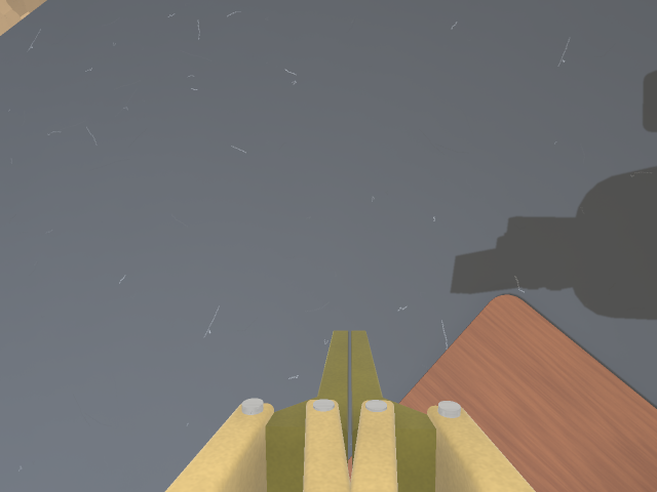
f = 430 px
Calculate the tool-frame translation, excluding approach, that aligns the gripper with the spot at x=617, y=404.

13.7 cm to the right, 4.9 cm down

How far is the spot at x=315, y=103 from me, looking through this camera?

~28.9 cm

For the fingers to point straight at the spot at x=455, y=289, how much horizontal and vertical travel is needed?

6.1 cm to the right, 0.4 cm up

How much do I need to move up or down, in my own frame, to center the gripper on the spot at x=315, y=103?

12.0 cm up

